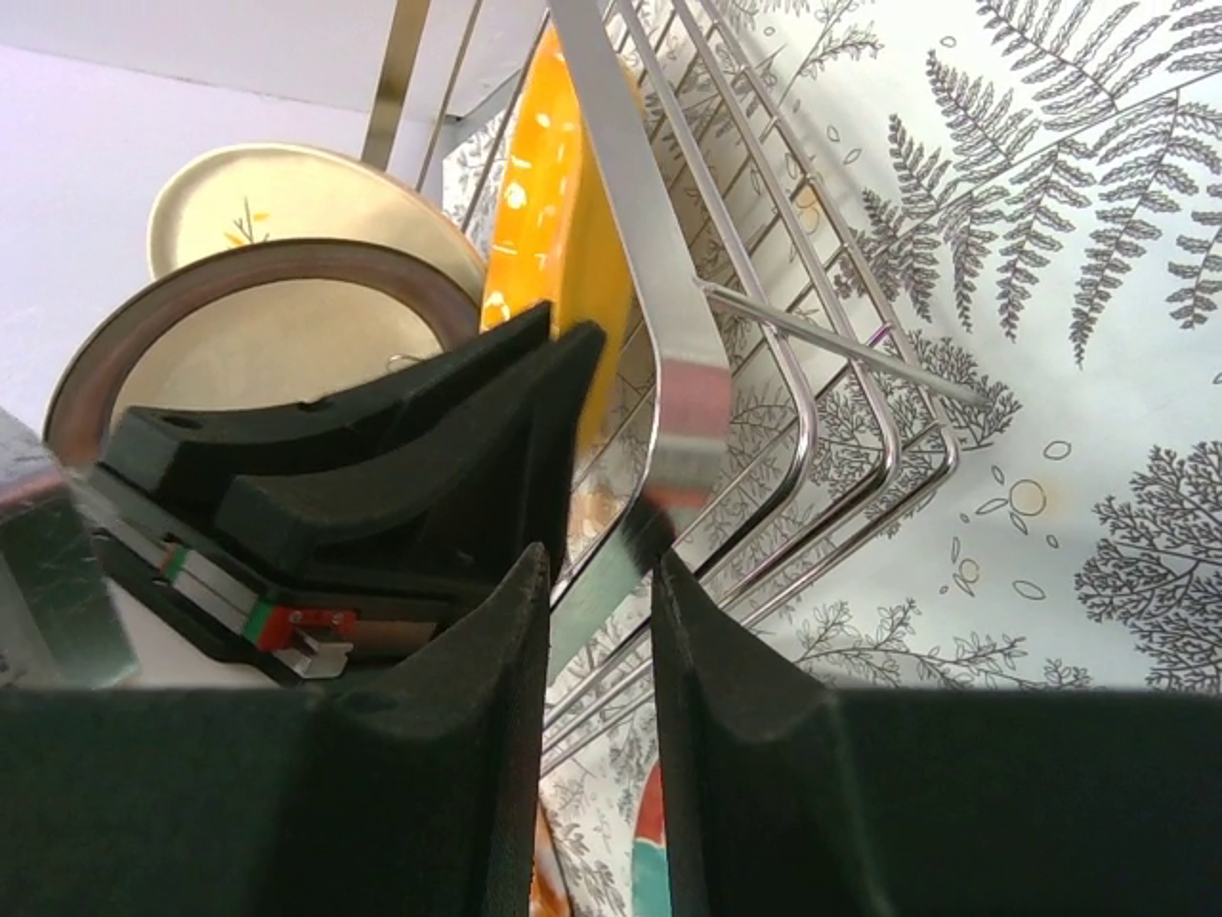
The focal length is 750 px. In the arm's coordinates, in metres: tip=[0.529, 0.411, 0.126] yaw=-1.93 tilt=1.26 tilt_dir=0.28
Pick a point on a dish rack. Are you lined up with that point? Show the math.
Dish rack: at (707, 319)
Going straight down, the gripper lands at: (607, 563)
Gap right in the image ≈ 0.032 m
Gap up in the image ≈ 0.043 m
Image right, in the arm's axes = (cos(yaw), sin(yaw)) = (cos(-1.93), sin(-1.93)) = (-0.352, -0.936)
Image up, in the arm's axes = (-sin(yaw), cos(yaw)) = (0.936, -0.352)
Move = gap right · image right + gap up · image up = 0.032 · (-0.352, -0.936) + 0.043 · (0.936, -0.352) = (0.029, -0.045) m
Target = tip + move = (0.529, 0.411) + (0.029, -0.045) = (0.558, 0.366) m
Length of the move = √(0.029² + (-0.045)²) = 0.054 m
Lined up (within 0.02 m)? 0.054 ≥ 0.02, so no
